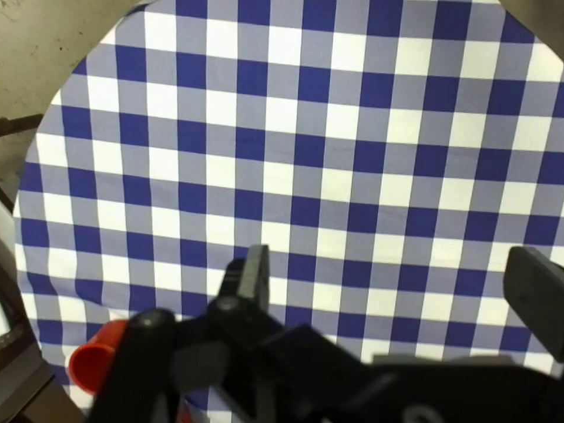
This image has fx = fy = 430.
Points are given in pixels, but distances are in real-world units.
Between point <136, 105> and point <361, 157>, how far is it?
Answer: The actual distance between point <361, 157> and point <136, 105> is close to 0.307 m.
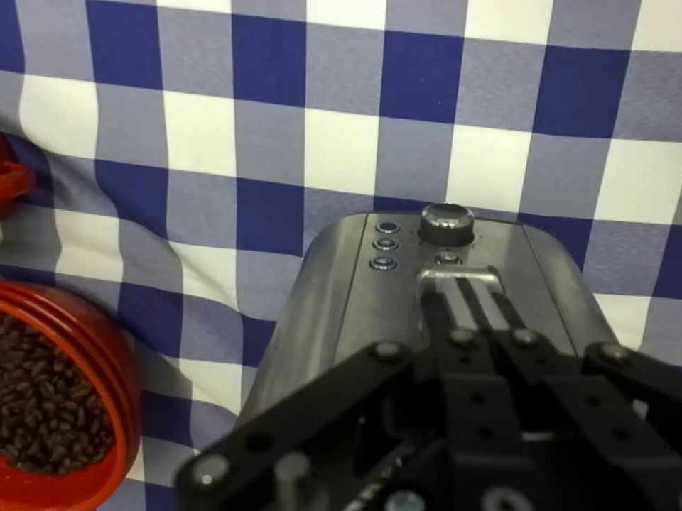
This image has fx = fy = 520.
Between point <242, 118> and point <287, 371>, how far is it?
Answer: The actual distance between point <287, 371> and point <242, 118> is close to 0.172 m.
